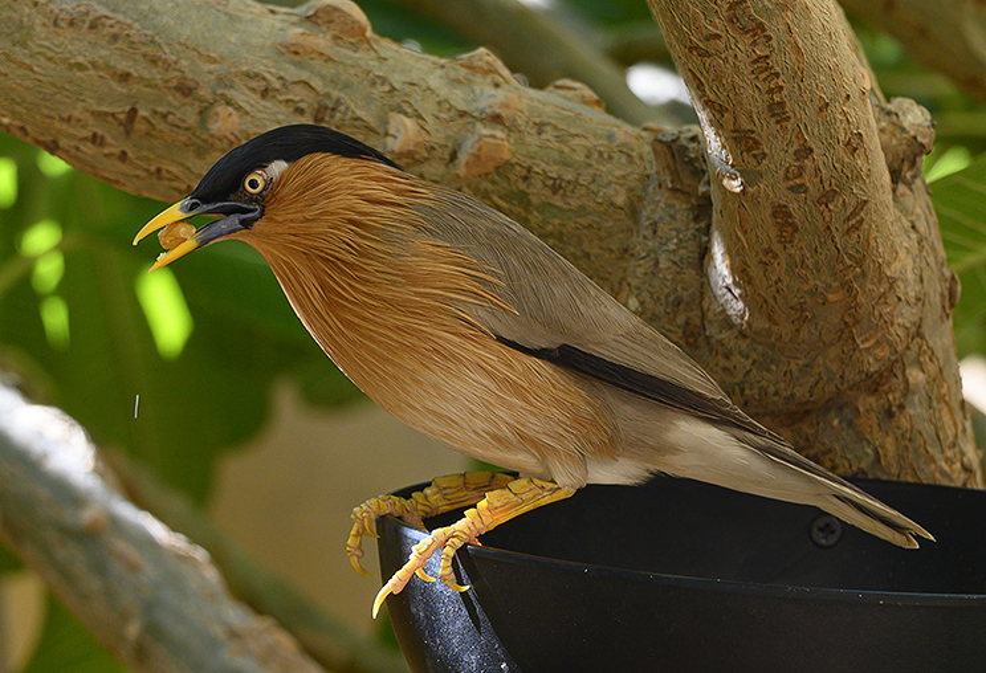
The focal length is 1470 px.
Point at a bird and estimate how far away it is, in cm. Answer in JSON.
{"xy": [485, 343], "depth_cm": 32.8}
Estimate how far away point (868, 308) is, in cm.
40.3
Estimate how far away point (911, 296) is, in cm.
41.9
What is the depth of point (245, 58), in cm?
41.3
